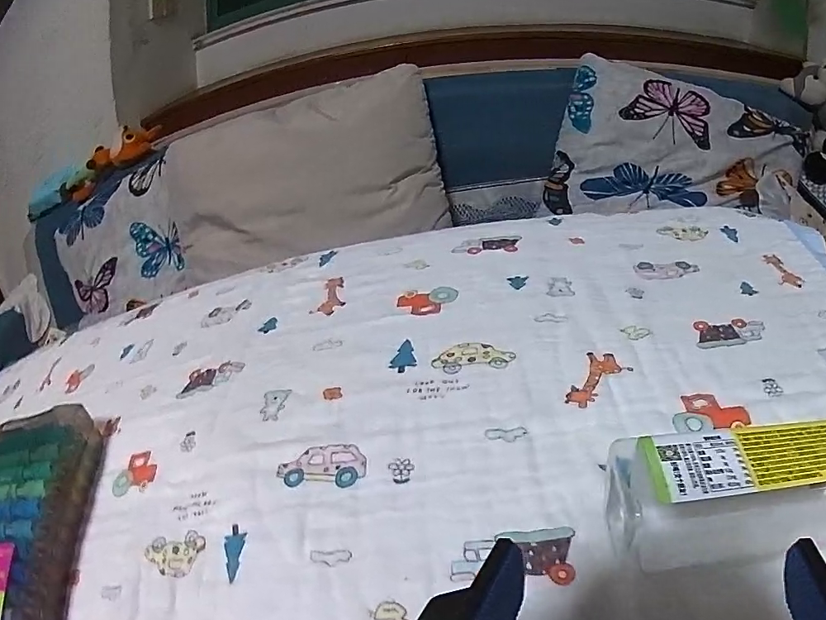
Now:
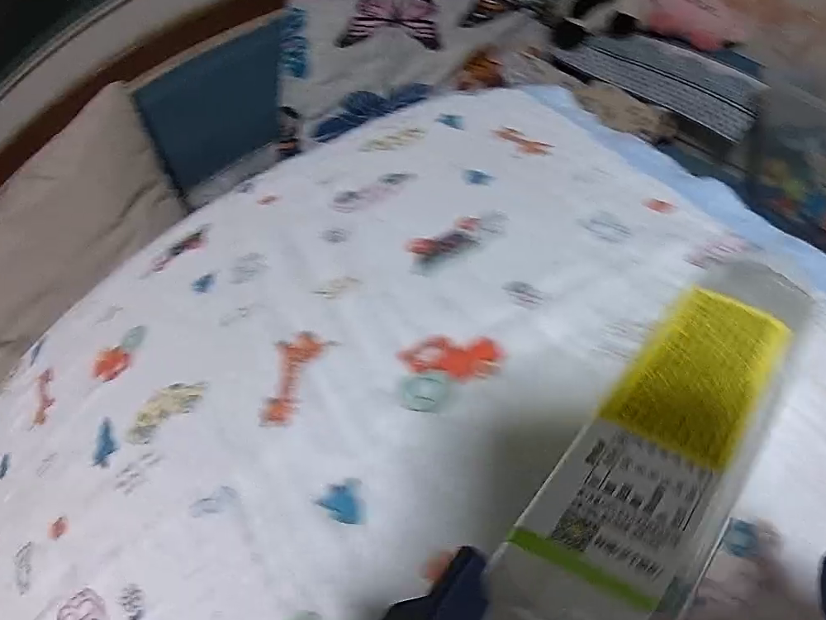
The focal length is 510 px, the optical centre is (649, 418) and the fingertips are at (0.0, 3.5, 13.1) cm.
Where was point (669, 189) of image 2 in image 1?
out of view
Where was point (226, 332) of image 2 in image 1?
[537, 326]
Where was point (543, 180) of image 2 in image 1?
[794, 307]
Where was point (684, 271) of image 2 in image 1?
out of view
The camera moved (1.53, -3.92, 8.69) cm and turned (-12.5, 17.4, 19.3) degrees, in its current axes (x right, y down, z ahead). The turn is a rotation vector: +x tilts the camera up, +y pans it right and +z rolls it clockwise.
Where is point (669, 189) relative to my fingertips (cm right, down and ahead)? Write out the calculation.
Same point in image 1: out of view, so can't triangulate
Estimated depth: about 28.3 cm
Right of the camera: about 1.2 cm
Down from the camera: about -13.7 cm
From the fingertips = (right, down, depth) - fingertips = (1.2, -13.7, 28.3) - (0.0, 3.5, 13.1) = (1.2, -17.2, 15.2) cm
Between the fingers? no
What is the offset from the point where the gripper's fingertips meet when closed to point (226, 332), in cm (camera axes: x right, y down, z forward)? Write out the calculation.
Same point in image 1: (537, 326)
Lens distortion: too large to triangulate
Estimated depth: about 18.0 cm
Right of the camera: about -20.4 cm
Down from the camera: about -4.2 cm
From the fingertips = (right, down, depth) - fingertips = (-20.4, -4.2, 18.0) - (0.0, 3.5, 13.1) = (-20.4, -7.7, 4.9) cm
Between the fingers? no
